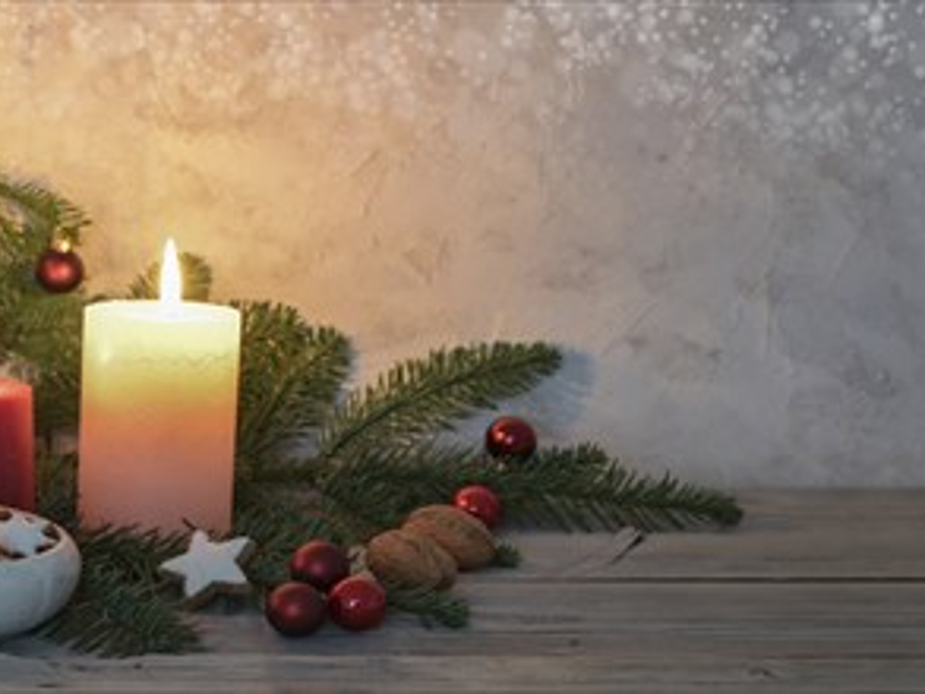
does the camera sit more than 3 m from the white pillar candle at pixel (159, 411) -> No.
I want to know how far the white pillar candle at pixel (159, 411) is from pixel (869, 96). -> ~0.40 m.
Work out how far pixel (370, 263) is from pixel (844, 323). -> ~0.24 m.
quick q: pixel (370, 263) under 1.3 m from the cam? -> No.
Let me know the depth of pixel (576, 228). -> ~1.87 m.
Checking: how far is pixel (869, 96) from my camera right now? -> ~1.85 m.
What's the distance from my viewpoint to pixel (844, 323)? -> ~1.88 m.
